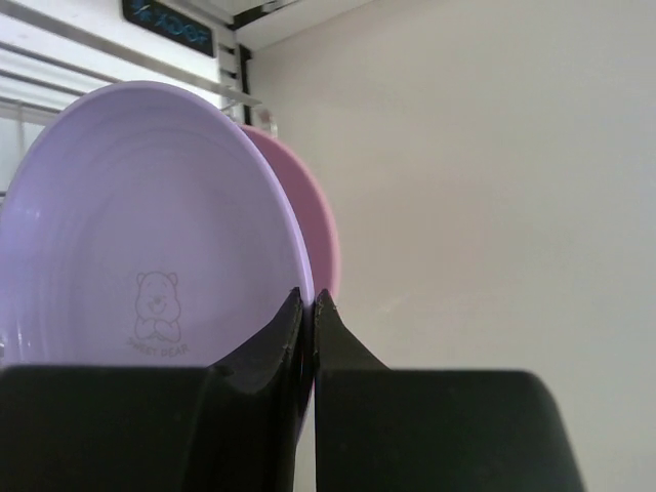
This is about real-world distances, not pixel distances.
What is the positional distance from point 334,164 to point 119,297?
1.118 ft

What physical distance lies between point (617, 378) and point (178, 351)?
1.254ft

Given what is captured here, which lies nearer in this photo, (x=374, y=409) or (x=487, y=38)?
(x=374, y=409)

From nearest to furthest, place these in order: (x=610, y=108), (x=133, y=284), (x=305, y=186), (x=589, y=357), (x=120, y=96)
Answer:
(x=120, y=96)
(x=133, y=284)
(x=305, y=186)
(x=610, y=108)
(x=589, y=357)

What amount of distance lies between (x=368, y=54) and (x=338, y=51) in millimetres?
40

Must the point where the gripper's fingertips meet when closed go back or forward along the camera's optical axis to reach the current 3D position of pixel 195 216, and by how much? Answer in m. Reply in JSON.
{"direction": "forward", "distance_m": 0.032}

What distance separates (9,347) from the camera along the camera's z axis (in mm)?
202

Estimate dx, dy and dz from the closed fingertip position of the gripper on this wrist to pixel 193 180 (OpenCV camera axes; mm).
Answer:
(-54, -48, 30)

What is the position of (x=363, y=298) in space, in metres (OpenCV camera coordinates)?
(0.042, 0.056, 0.487)

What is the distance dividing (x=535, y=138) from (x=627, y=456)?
305mm

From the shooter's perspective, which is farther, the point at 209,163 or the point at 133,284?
the point at 133,284

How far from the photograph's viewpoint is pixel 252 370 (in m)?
0.075

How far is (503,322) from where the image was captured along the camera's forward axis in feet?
1.332

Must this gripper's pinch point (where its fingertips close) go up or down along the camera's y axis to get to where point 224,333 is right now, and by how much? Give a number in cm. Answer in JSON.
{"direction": "down", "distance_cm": 1.9}

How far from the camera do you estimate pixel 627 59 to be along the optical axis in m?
0.334

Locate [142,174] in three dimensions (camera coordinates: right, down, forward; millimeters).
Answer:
(-88, -37, 190)

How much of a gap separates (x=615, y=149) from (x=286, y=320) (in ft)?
1.206

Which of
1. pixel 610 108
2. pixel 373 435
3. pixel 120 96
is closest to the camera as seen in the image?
pixel 373 435

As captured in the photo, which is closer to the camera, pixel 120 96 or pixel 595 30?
pixel 120 96

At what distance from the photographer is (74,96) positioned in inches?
12.12

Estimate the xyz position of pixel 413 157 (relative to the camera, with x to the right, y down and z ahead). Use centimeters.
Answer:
(9.3, -10.4, 43.9)

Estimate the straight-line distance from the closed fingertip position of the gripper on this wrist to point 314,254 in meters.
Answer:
0.115

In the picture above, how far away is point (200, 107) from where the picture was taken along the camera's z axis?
0.155 meters

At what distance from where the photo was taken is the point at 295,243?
0.147m

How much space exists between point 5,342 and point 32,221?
6.3 centimetres

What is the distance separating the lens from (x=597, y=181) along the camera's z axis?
35.3 centimetres

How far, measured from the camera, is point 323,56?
0.484 metres
